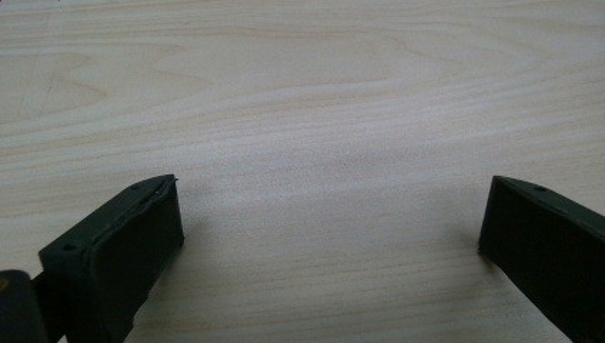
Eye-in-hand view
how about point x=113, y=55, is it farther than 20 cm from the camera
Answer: No
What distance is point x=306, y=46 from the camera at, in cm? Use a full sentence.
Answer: From where the picture was taken, point x=306, y=46 is about 13.6 cm away.
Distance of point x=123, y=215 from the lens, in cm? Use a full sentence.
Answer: Relative to the camera, point x=123, y=215 sits at a depth of 6.6 cm.
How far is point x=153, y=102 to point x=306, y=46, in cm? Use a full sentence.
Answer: In the real scene, point x=153, y=102 and point x=306, y=46 are separated by 6.8 cm, point to point.
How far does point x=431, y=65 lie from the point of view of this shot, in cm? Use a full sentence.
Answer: From where the picture was taken, point x=431, y=65 is about 13.1 cm away.
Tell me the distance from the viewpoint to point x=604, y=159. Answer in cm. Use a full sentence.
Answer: The camera is separated from point x=604, y=159 by 11.2 cm.
